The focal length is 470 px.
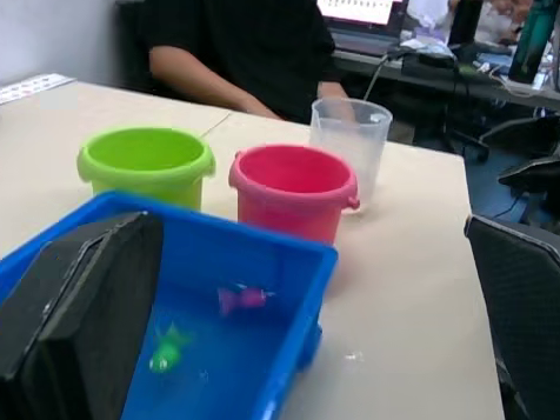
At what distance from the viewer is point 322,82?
1.195 m

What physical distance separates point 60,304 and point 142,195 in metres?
0.329

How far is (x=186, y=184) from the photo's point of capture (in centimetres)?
39.7

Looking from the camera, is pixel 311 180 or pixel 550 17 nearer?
pixel 311 180

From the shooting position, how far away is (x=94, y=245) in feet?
0.246

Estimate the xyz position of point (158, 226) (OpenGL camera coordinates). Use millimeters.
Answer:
(-25, -3, -96)

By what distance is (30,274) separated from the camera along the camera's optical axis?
0.068 meters

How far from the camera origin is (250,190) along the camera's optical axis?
0.382 meters

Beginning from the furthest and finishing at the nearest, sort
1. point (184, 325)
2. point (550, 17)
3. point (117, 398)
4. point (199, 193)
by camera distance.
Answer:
point (550, 17) → point (199, 193) → point (184, 325) → point (117, 398)

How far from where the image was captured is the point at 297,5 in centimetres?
114.0

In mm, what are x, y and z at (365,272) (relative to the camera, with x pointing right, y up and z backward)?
(82, -60, -445)

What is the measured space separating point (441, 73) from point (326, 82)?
29.2 centimetres

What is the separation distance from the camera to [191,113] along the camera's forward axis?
79.4 centimetres

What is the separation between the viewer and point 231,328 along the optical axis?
34.2 cm

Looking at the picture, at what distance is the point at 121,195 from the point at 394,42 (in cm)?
111.6

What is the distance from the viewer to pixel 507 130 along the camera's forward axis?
0.440 meters

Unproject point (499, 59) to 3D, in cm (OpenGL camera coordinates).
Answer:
(60.8, 41.8, -124.4)

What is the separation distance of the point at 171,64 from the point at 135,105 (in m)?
0.231

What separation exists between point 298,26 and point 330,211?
2.916 feet

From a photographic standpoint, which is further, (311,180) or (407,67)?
(407,67)

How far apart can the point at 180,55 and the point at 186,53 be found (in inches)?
0.65

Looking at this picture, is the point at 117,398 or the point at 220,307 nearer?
the point at 117,398

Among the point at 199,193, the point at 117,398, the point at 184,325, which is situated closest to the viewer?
the point at 117,398
